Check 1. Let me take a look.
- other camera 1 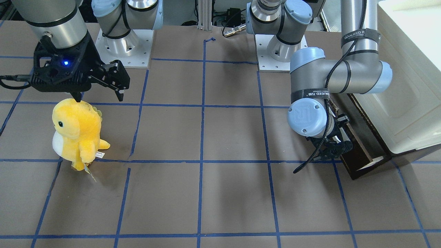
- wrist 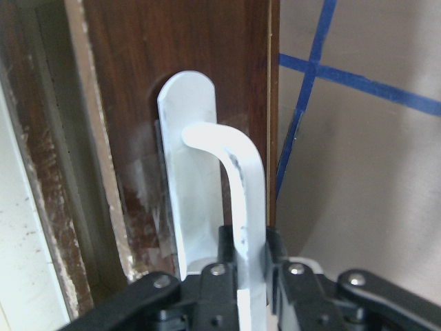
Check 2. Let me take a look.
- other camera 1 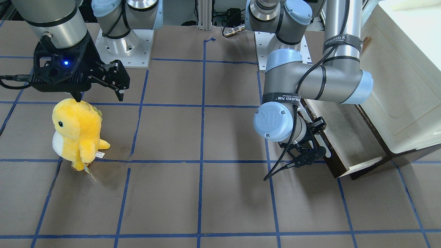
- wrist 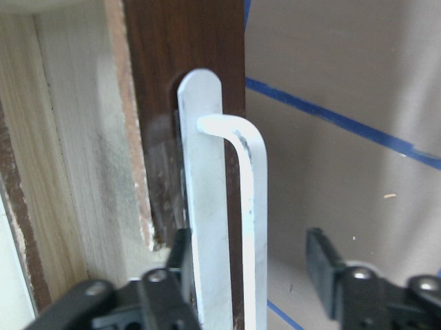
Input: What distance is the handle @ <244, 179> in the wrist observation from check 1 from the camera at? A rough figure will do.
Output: 5 inches.
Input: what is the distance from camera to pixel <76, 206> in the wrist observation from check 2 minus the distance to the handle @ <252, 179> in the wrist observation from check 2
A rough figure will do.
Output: 8 inches.
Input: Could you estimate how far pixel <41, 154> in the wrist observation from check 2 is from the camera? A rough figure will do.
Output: 13 inches.
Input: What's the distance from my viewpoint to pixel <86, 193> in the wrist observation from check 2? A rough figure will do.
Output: 13 inches.
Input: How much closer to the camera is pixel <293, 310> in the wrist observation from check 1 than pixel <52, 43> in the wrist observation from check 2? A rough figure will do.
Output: 8 inches.
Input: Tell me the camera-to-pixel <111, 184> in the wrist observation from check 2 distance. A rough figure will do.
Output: 11 inches.
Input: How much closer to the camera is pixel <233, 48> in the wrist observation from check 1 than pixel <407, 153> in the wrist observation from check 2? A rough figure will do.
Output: 3 inches.
